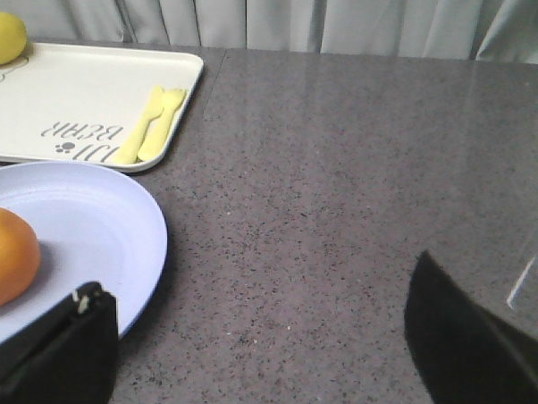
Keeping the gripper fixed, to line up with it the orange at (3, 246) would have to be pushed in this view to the right.
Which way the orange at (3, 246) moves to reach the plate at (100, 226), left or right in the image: right.
